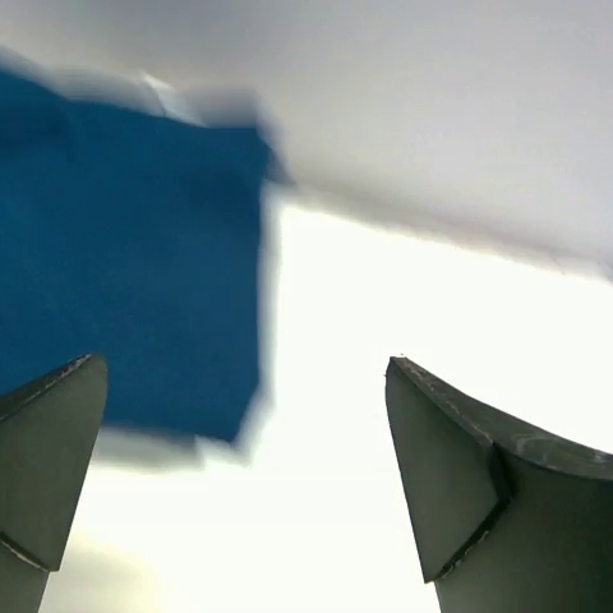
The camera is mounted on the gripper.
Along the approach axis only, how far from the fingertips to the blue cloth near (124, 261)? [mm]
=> About 132 mm.
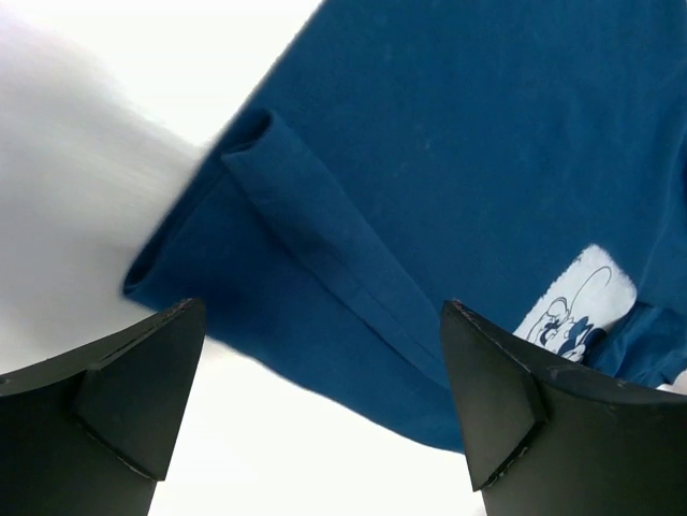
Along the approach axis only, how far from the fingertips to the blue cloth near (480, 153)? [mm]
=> About 114 mm.
